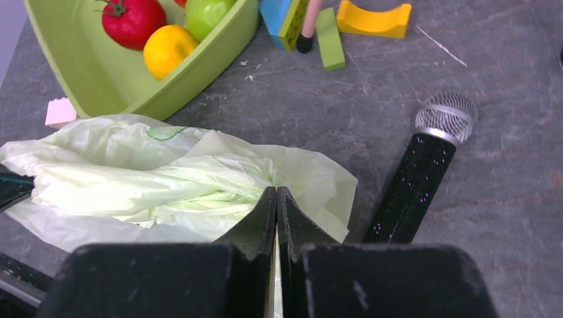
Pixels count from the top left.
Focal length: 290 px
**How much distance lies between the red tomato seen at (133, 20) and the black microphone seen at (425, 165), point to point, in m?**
0.39 m.

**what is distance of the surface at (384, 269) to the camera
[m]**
0.03 m.

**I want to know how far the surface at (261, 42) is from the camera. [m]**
0.37 m.

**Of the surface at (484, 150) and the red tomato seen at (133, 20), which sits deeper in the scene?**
The red tomato seen at (133, 20).

